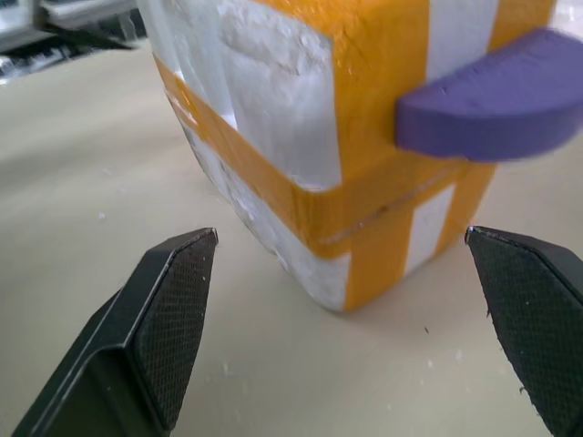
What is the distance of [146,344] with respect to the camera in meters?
0.061

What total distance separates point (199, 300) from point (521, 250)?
0.075 m

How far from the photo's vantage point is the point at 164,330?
6.8 centimetres

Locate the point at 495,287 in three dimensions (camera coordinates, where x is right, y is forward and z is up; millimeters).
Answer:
(52, 88, -17)

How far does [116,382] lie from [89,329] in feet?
0.033

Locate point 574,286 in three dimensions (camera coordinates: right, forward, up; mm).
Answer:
(53, 65, -13)

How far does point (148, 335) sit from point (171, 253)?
0.75 inches

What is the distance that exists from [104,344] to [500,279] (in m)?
0.087

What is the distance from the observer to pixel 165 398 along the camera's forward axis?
0.216 ft

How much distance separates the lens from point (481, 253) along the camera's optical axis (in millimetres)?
95

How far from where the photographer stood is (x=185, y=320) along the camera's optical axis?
0.253 feet

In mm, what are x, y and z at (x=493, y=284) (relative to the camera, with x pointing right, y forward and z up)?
(52, 89, -17)

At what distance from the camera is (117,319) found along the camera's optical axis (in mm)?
61

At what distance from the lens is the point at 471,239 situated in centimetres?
10.0

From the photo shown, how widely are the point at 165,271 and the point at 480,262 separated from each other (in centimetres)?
8.0

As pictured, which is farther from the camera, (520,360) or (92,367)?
(520,360)

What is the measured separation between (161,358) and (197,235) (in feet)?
0.106

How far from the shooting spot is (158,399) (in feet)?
0.208

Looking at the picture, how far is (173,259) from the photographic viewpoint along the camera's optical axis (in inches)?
2.95
